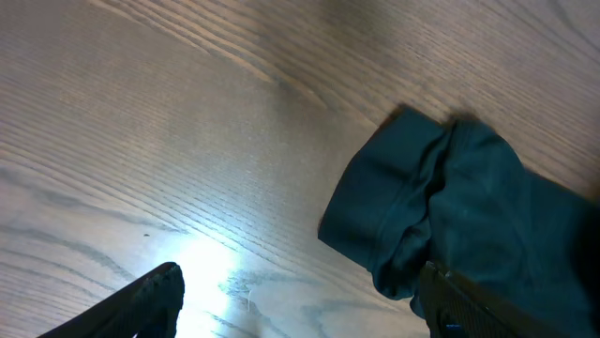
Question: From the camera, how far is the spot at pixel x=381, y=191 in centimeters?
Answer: I'd estimate 33.4 centimeters.

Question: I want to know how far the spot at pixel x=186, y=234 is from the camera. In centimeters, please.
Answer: Close to 31.9 centimeters.

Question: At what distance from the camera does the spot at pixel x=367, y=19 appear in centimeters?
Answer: Maybe 34.1 centimeters.

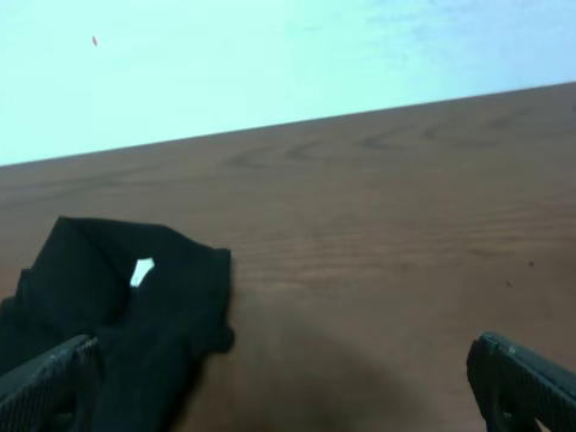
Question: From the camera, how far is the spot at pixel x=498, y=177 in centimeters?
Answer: I'd estimate 47.9 centimeters.

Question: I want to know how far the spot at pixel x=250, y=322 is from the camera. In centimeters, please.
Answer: Close to 35.1 centimeters.

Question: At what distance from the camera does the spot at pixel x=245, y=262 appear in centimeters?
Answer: Maybe 41.1 centimeters.

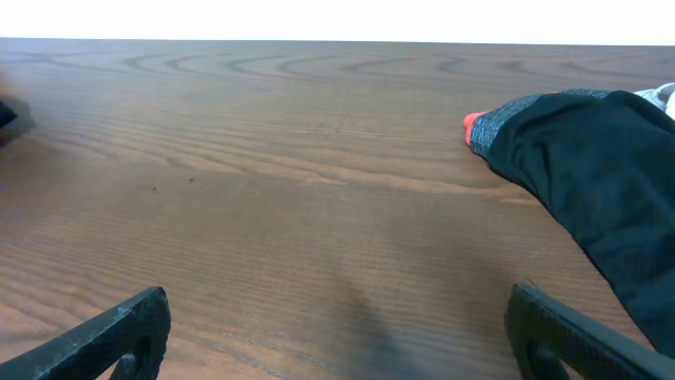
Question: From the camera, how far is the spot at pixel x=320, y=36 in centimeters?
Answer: I'd estimate 59.2 centimeters.

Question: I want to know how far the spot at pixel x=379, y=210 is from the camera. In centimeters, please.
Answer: Close to 30.3 centimeters.

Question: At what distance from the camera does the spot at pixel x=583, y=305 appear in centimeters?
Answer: Maybe 22.8 centimeters.

